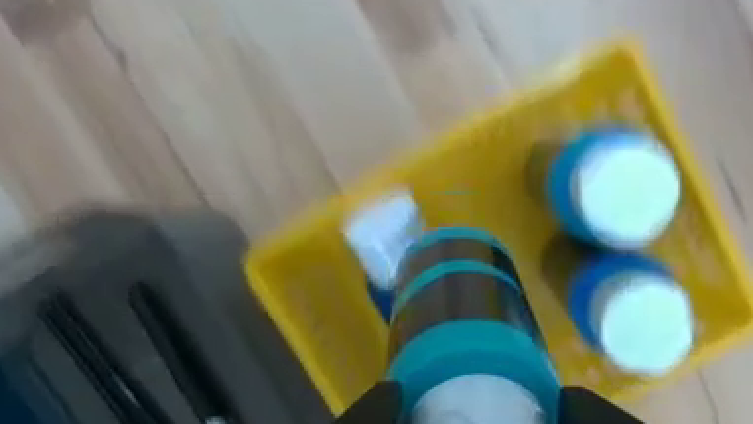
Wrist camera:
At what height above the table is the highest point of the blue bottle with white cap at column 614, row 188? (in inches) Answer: 4.0
